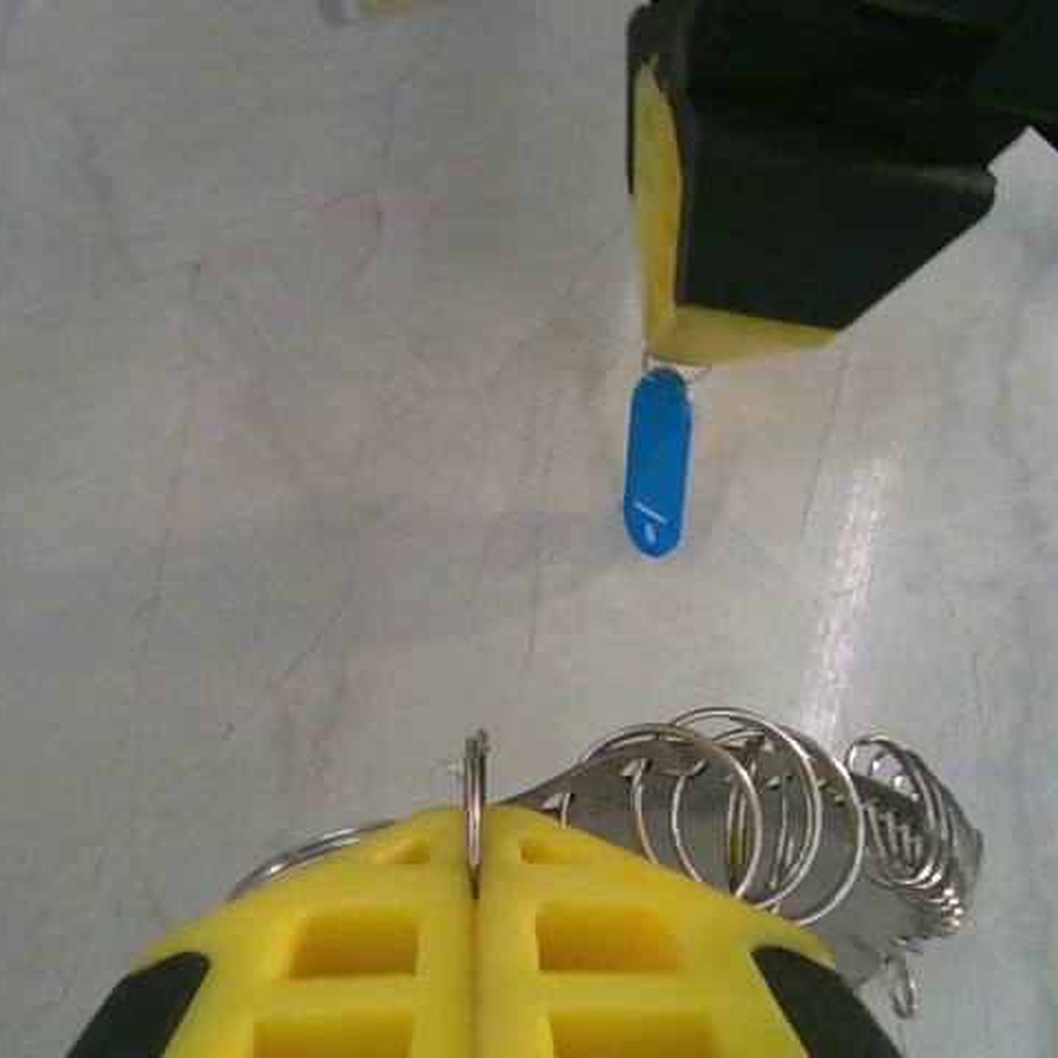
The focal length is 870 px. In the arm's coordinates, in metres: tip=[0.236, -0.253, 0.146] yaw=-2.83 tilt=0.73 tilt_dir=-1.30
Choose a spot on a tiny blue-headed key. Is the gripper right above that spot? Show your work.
Tiny blue-headed key: pixel (662, 408)
Spot straight below the gripper: (456, 811)
Offset right in the image ≈ 0.052 m
Offset up in the image ≈ 0.098 m
Image right, in the arm's axes = (cos(yaw), sin(yaw)) = (cos(-2.83), sin(-2.83)) = (-0.952, -0.307)
Image up, in the arm's axes = (-sin(yaw), cos(yaw)) = (0.307, -0.952)
Move = offset right * image right + offset up * image up = 0.052 * (-0.952, -0.307) + 0.098 * (0.307, -0.952) = (-0.019, -0.109) m
Target = tip + move = (0.236, -0.253) + (-0.019, -0.109) = (0.217, -0.362) m
Distance to move = sqrt((-0.019)^2 + (-0.109)^2) = 0.111 m
Lined up (within 0.02 m)? 0.111 >= 0.02, so no
